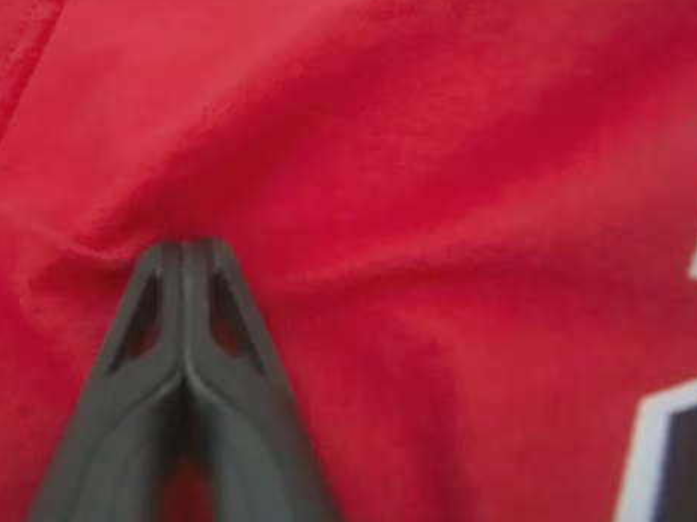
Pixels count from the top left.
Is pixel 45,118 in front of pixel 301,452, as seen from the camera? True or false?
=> false
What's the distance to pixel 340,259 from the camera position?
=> ~10.1 cm
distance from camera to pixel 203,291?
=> ~8.6 cm
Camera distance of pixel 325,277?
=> ~10.0 cm
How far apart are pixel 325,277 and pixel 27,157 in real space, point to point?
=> ~5.6 cm
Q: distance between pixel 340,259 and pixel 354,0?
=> ~3.7 cm
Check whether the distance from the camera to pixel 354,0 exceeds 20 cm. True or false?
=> false
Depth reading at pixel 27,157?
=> ~11.6 cm
